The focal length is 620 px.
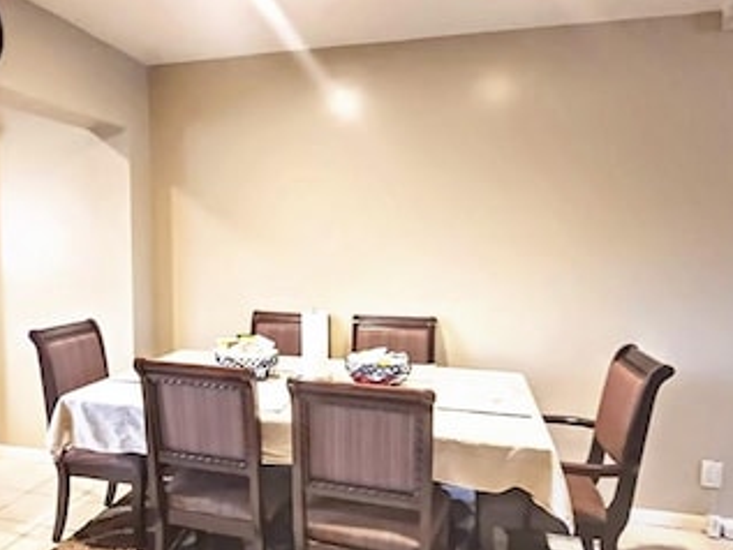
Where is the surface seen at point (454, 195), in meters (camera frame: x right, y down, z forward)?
(0.43, -0.41, 3.43)

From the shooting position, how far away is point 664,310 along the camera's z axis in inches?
130

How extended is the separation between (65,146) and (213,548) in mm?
2435

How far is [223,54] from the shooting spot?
3553 mm

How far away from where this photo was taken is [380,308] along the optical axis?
11.6ft

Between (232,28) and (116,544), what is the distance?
2.57 m

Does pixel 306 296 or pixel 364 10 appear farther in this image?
pixel 306 296

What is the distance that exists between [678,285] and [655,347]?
32 cm

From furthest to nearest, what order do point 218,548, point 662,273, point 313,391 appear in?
1. point 662,273
2. point 218,548
3. point 313,391

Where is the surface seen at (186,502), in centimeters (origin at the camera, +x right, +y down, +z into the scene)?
(-68, 85, 222)

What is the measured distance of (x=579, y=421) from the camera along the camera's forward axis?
267cm

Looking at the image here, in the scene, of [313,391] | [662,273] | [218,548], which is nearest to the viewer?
[313,391]

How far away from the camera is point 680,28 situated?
3225mm

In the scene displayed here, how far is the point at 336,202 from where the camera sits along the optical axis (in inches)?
139

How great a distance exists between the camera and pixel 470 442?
211cm

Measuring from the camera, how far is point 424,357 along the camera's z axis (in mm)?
3324

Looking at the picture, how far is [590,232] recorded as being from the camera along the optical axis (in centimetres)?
333

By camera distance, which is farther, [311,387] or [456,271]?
[456,271]

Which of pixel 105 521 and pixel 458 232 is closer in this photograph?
pixel 105 521

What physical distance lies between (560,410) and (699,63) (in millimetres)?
1784

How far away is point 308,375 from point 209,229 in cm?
138

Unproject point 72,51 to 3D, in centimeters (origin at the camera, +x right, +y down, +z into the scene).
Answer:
(-148, -111, 296)

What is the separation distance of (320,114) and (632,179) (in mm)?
1620
